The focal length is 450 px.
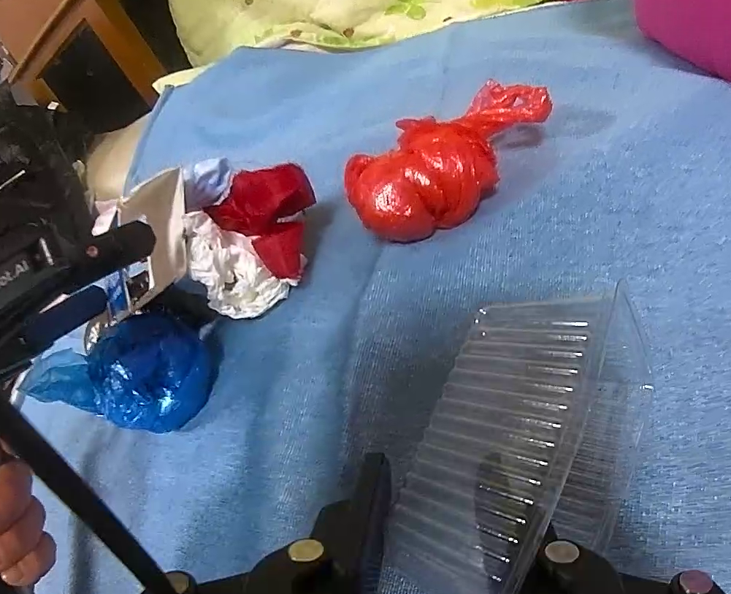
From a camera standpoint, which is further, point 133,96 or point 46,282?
point 133,96

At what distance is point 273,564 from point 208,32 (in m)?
1.102

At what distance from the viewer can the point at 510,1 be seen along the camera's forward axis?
543 mm

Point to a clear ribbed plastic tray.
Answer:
(531, 418)

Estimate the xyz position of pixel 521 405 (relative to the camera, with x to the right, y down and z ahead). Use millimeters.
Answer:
(38, 27, 104)

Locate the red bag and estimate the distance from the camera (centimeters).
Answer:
(425, 184), 19.9 centimeters

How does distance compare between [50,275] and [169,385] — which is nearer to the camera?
[50,275]

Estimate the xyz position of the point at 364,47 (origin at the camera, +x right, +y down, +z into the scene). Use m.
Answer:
(-0.013, -0.369, 0.589)

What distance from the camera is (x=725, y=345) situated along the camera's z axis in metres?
0.119

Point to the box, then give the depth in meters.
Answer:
[157, 227], 0.208 meters

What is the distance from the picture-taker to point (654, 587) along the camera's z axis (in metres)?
0.059

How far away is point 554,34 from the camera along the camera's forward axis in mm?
361

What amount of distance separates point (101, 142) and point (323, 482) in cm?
103.7

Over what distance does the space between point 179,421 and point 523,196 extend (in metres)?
0.212

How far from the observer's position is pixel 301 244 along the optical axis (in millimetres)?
245

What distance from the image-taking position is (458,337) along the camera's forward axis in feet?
0.565

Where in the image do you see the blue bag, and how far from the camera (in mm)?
(149, 375), 211 mm

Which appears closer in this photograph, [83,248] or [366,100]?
[83,248]

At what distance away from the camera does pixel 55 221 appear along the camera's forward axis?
0.650 m

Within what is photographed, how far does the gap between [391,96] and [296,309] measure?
0.244 metres

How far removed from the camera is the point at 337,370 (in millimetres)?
191
